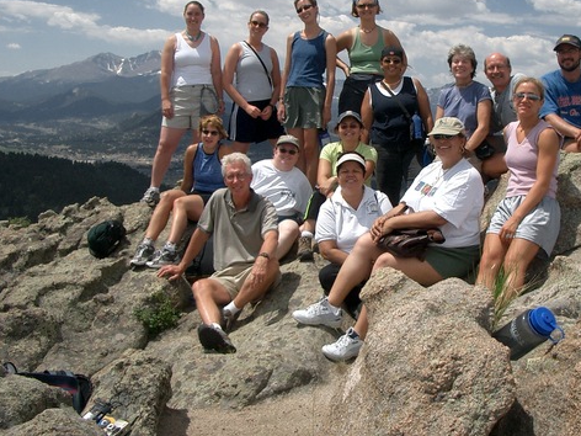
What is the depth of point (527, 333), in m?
2.045
